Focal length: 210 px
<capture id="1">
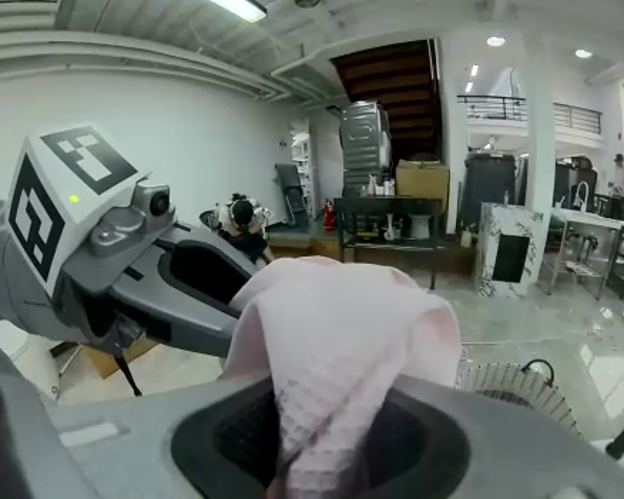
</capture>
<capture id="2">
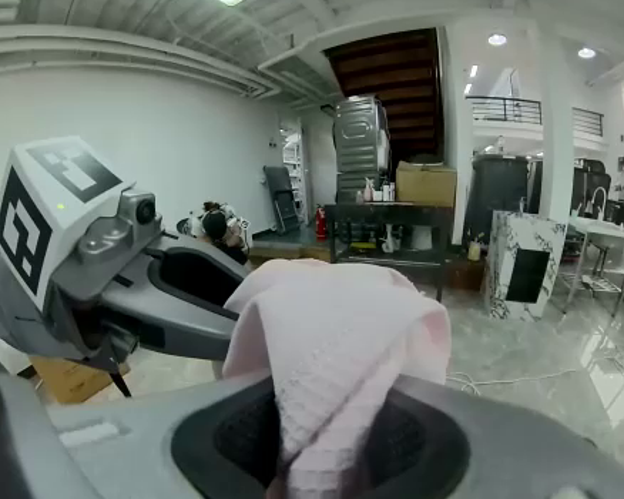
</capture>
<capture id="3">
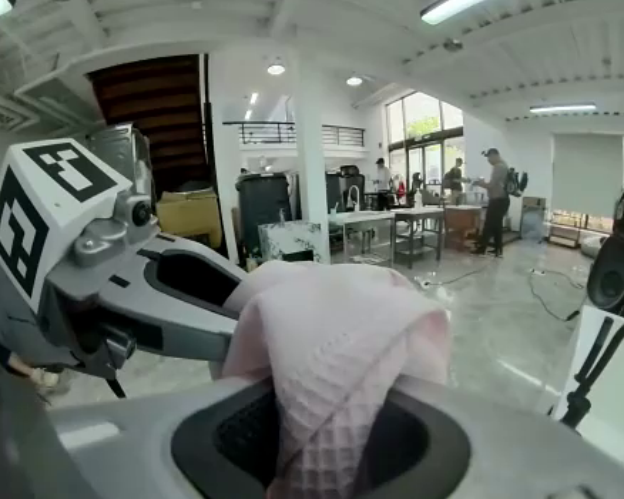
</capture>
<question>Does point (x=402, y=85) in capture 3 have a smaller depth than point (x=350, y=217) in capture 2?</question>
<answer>no</answer>
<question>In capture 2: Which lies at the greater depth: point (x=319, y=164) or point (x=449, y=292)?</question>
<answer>point (x=319, y=164)</answer>
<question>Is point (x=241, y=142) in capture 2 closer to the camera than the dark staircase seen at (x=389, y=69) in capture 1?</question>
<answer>no</answer>
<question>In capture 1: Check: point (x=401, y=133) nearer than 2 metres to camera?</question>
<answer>no</answer>
